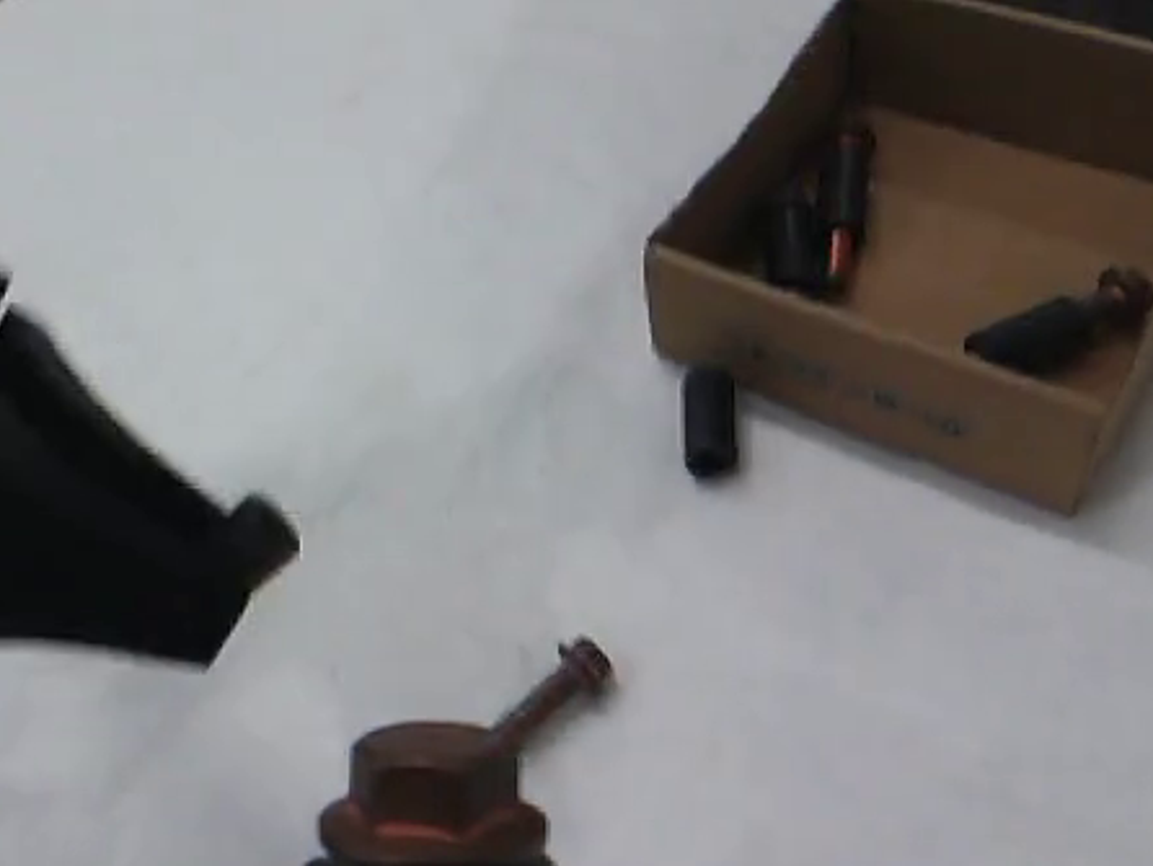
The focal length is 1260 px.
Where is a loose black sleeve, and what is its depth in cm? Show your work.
Location: (707, 417)
Endpoints: (706, 365), (712, 479)
Apparent span = sqrt((712 - 706)**2 + (479 - 365)**2) = 114 px
True span ~ 4.0 cm
Depth = focal length * true span / apparent span = 1260 * 4.0 / 114 = 44.2 cm
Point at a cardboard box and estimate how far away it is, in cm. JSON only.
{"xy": [872, 407], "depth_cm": 40.8}
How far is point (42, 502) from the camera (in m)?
0.26
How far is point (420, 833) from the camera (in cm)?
10.3
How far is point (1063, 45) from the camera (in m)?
0.44
